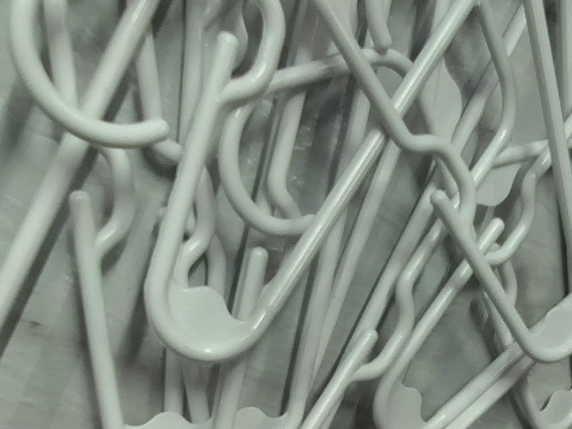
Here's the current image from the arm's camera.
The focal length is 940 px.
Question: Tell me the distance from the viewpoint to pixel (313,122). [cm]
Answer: About 29.8 centimeters

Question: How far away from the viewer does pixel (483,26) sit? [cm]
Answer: About 33.2 centimeters

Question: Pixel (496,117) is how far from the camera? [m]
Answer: About 0.349 meters

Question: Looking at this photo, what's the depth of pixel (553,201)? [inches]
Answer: About 14.5 inches

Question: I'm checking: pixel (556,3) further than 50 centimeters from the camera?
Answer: Nope

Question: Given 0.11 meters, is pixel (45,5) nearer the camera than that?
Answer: Nope

